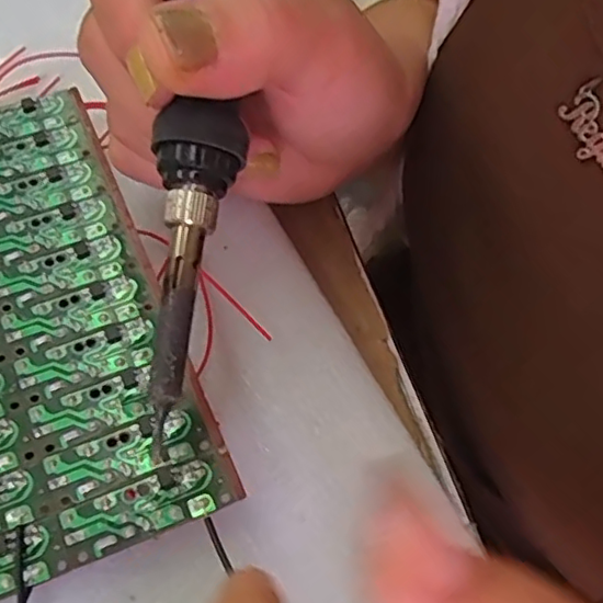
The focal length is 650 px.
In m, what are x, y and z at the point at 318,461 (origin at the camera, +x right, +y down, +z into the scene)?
(0.005, 0.049, 0.193)

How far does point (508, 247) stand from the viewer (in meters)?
0.23

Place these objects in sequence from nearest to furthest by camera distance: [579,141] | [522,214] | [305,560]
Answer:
[305,560]
[579,141]
[522,214]

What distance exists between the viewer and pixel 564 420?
8.12 inches

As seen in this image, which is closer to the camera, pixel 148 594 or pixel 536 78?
pixel 148 594

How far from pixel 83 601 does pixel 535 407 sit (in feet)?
0.51

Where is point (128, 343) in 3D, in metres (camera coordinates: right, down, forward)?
(-0.051, 0.013, 0.189)

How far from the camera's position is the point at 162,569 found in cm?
17.2

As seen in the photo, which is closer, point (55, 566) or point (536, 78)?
point (55, 566)

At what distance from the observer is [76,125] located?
22.9 cm

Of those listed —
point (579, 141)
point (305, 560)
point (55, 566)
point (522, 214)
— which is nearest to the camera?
point (55, 566)

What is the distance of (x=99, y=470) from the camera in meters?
0.17

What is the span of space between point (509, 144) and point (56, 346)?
160 mm

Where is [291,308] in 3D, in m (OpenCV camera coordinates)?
(-0.004, 0.003, 0.219)

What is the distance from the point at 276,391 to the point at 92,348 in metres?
0.06

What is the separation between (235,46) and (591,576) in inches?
7.23

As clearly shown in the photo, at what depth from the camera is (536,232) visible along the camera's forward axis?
0.22 meters

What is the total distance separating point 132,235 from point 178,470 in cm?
7.9

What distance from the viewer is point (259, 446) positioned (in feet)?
0.63

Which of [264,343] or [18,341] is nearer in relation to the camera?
[18,341]

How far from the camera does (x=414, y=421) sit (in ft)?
0.70

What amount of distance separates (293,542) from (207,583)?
2.7 cm

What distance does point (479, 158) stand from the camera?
9.65 inches
